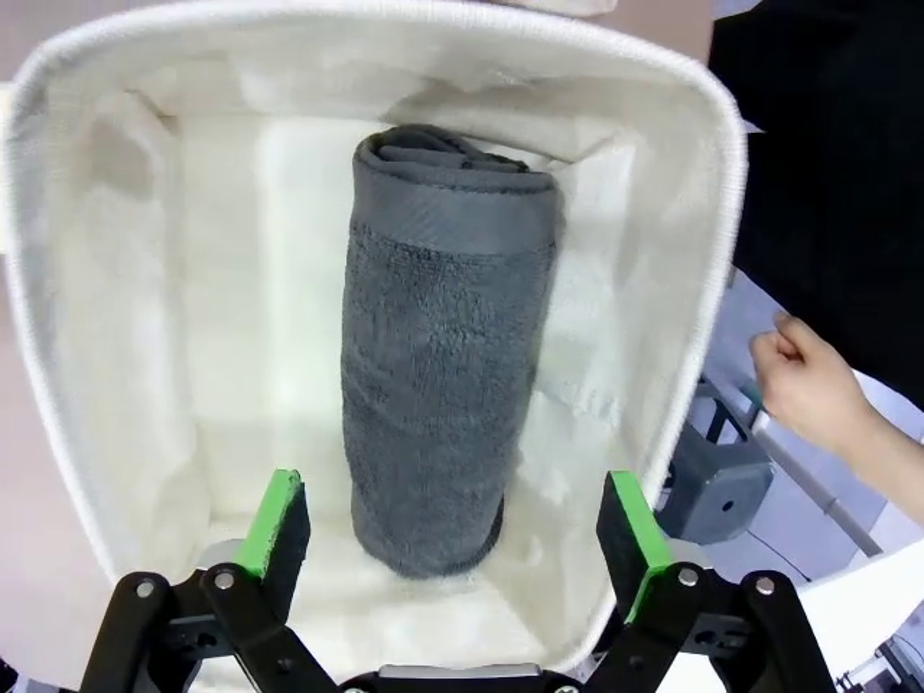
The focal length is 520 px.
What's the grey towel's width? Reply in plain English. Probably around 0.082 metres.
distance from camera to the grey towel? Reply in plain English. It's 0.191 metres away.
